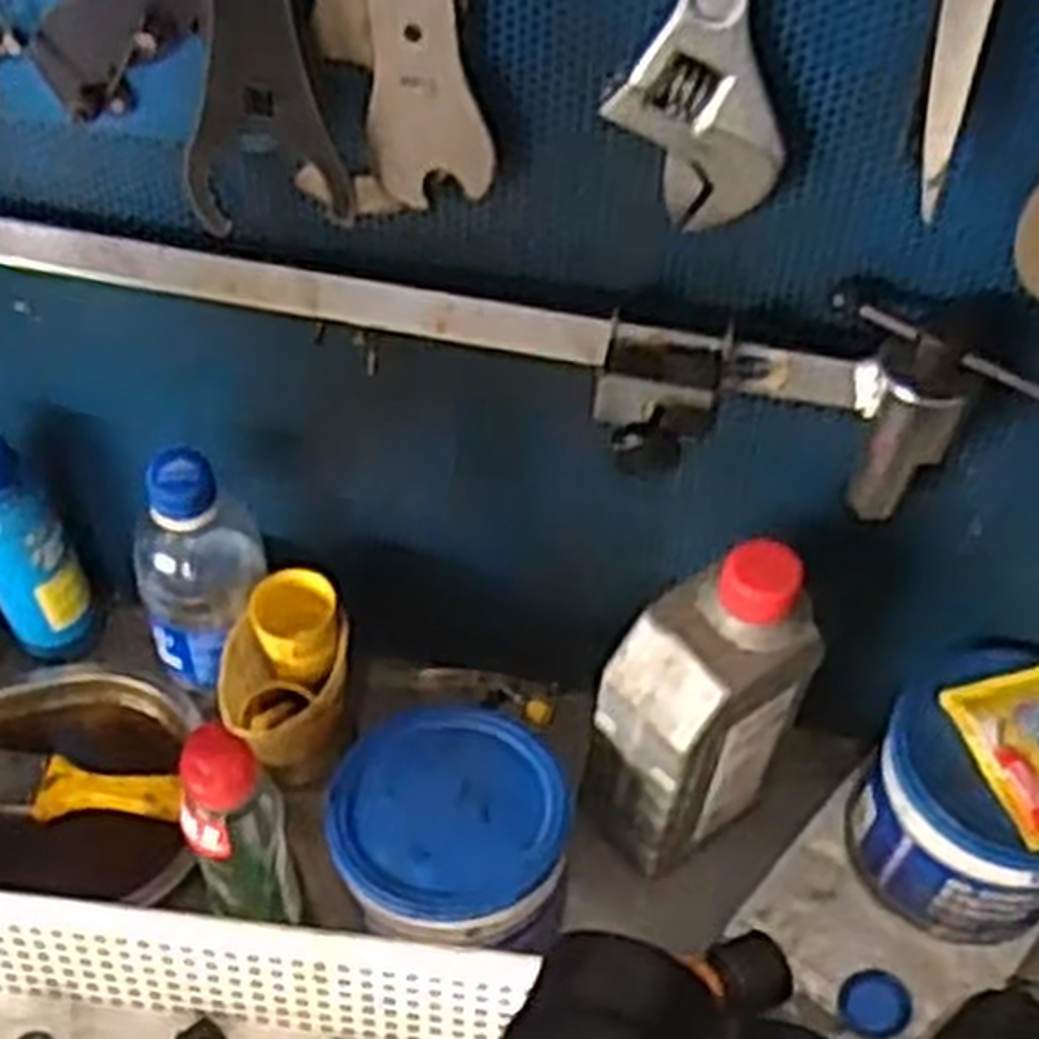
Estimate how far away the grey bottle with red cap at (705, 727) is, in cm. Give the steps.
Opposite edges: (782, 541), (632, 865)
True size ≈ 15.6 cm
Size in the image = √((782 − 632)² + (865 − 541)²) = 357 px
Focal length ≈ 1450 px
Depth = focal length × true size / size in the image = 1450 × 15.6 / 357 = 63.4 cm
